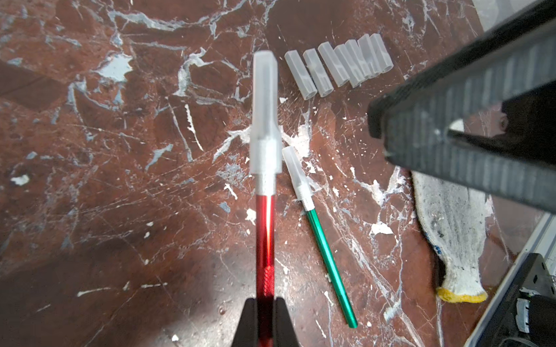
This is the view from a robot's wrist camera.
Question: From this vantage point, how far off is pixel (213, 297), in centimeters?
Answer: 13.9

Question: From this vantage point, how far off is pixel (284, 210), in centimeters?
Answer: 17.4

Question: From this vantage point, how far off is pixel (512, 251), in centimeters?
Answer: 32.8

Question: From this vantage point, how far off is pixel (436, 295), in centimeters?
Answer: 23.9

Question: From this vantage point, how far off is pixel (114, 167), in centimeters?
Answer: 12.7

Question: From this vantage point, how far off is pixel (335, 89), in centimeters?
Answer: 22.5

